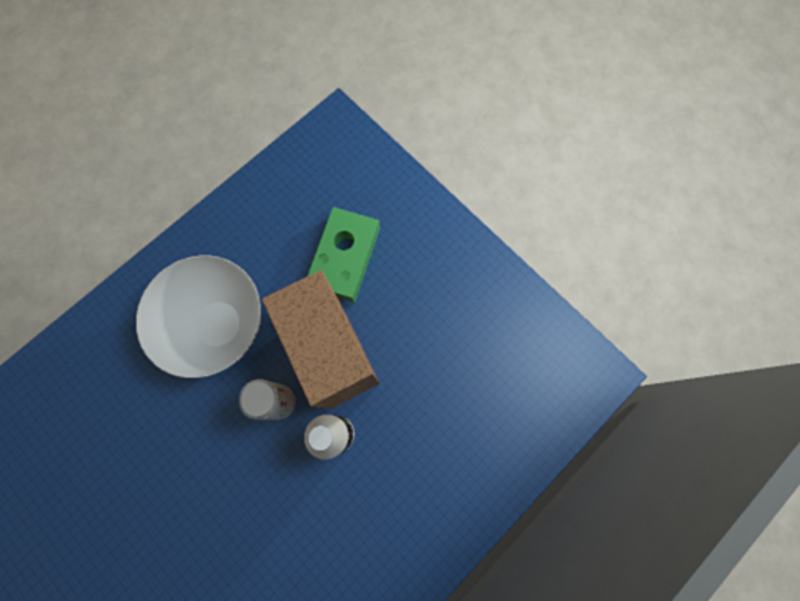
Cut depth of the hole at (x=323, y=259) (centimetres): 0.5
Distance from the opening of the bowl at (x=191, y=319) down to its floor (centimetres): 8.3
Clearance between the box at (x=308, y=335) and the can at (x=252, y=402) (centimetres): 4.3
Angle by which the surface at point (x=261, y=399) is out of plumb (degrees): 90
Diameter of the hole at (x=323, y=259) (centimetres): 1.8
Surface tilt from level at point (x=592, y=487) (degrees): 90
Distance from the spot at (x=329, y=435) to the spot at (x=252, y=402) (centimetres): 11.9
